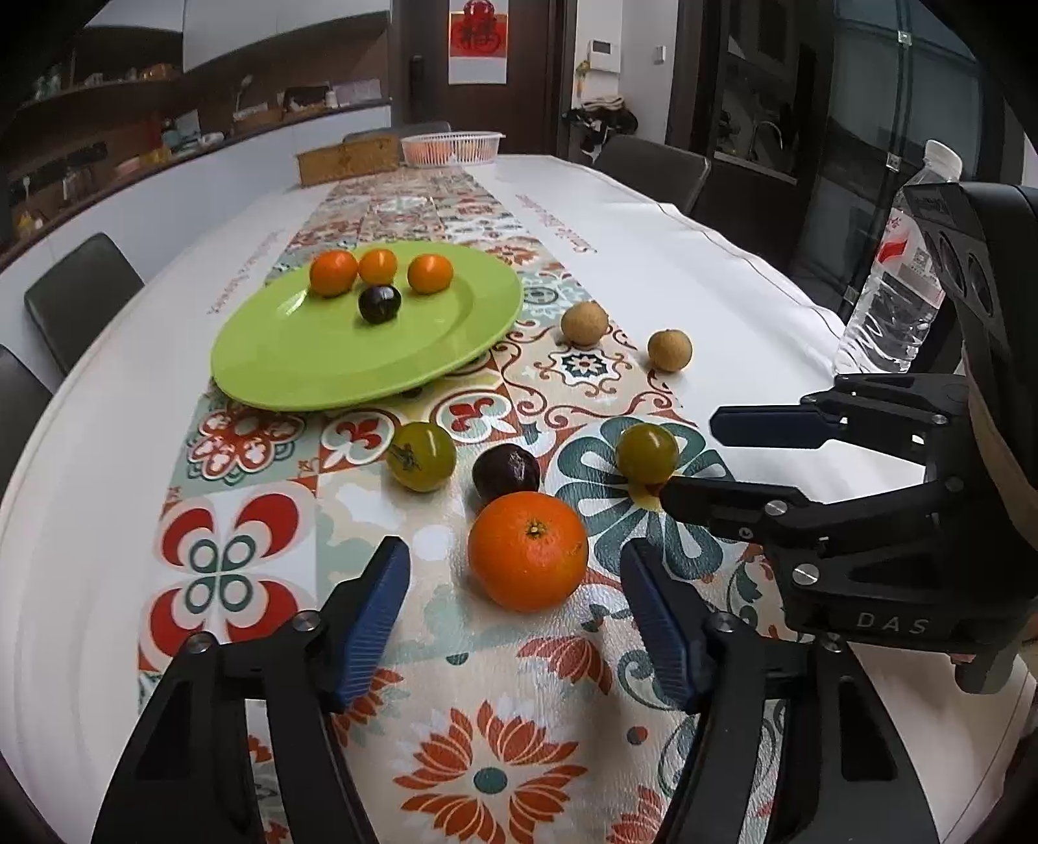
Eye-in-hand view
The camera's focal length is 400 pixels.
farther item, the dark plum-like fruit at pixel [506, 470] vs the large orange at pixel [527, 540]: The dark plum-like fruit
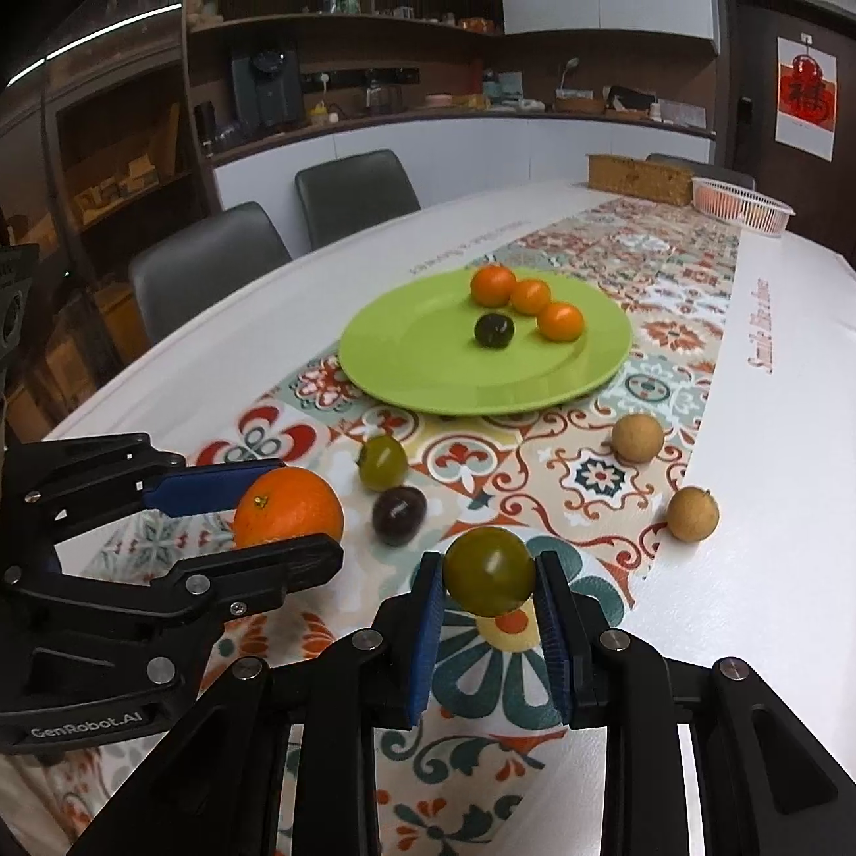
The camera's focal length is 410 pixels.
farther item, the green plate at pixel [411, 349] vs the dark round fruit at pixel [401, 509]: The green plate
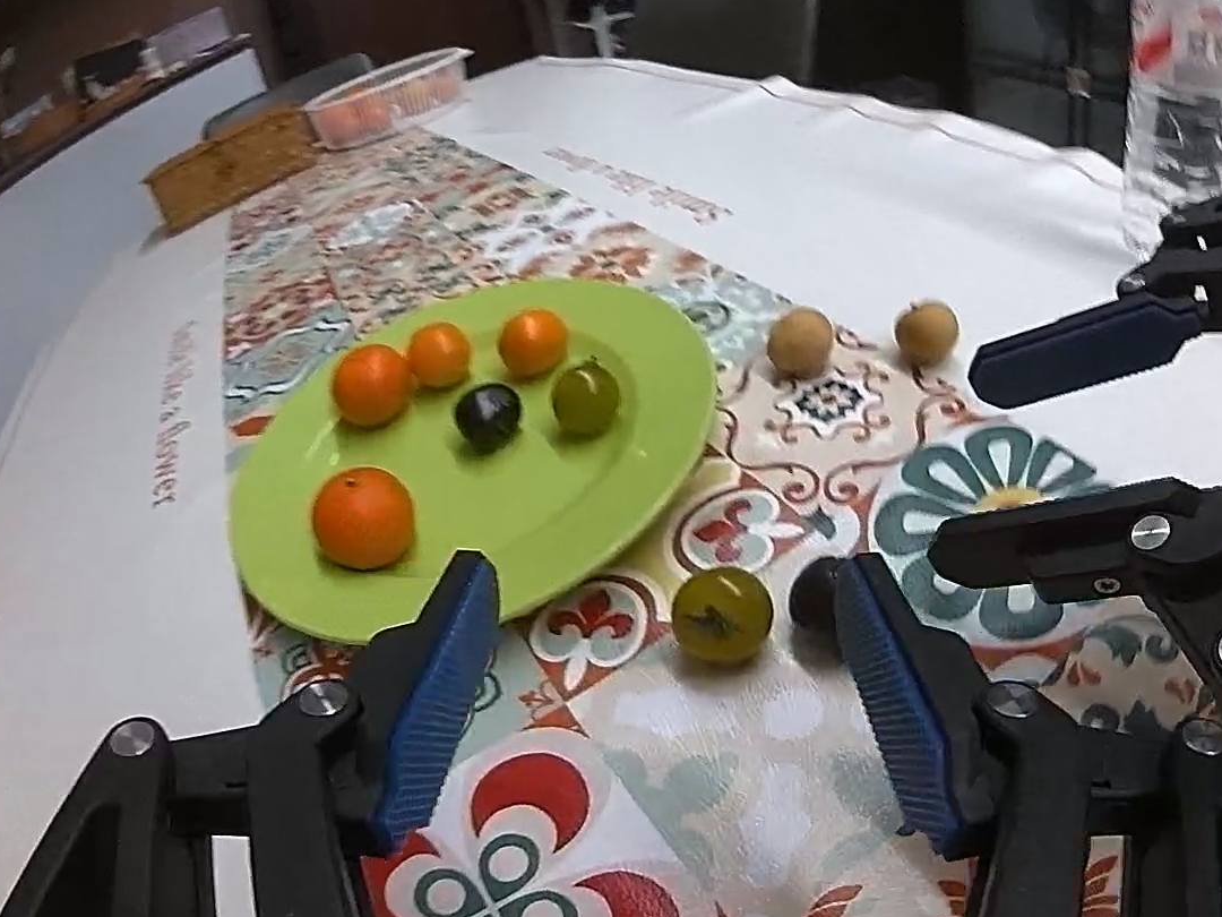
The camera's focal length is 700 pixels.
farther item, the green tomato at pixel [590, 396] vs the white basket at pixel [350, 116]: The white basket
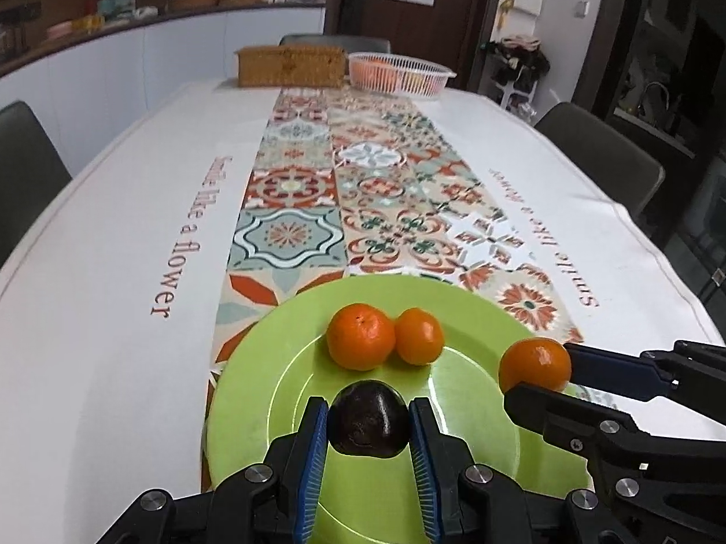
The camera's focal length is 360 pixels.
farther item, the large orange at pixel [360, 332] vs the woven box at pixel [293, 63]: The woven box
